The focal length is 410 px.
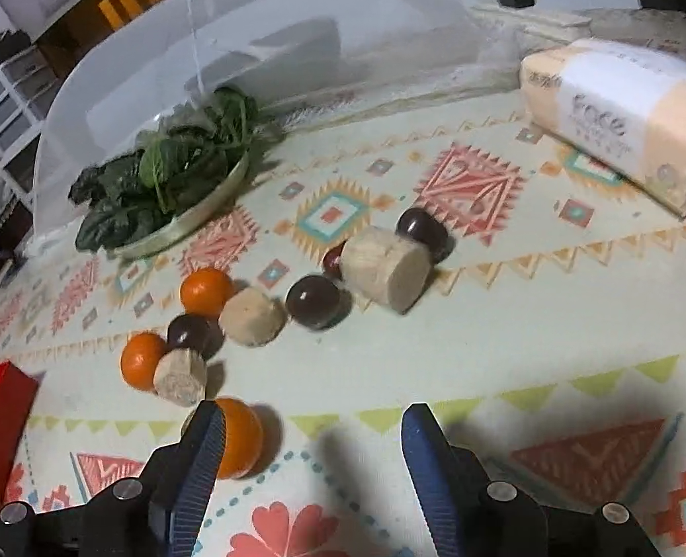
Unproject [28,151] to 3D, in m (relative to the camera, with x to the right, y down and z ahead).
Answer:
(-1.198, -0.523, 1.167)

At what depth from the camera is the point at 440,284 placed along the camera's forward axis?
198 millimetres

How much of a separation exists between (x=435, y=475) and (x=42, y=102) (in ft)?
5.539

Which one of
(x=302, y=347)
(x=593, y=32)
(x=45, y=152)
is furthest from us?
(x=45, y=152)

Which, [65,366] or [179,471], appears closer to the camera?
[179,471]

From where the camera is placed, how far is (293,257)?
0.824ft

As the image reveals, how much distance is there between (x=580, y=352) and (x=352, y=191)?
0.183 metres

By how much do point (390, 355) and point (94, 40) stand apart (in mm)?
1810

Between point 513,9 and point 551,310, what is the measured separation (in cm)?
45.7

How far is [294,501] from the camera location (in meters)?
0.147

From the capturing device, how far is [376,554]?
0.122 metres

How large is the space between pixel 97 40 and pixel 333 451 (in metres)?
1.822

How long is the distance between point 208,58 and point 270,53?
77mm

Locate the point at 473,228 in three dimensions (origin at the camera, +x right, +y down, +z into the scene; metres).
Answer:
(0.072, -0.028, 0.216)

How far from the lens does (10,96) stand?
1.002 m

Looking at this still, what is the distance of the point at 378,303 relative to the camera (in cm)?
20.3

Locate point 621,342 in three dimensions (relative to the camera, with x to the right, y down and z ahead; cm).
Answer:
(11.9, 2.5, 14.2)

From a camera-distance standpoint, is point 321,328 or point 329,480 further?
point 321,328

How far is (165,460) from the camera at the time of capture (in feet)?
0.271

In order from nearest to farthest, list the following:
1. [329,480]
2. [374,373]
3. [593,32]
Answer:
[329,480] → [374,373] → [593,32]

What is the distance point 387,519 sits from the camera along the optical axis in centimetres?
13.1

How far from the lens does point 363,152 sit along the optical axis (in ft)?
1.021
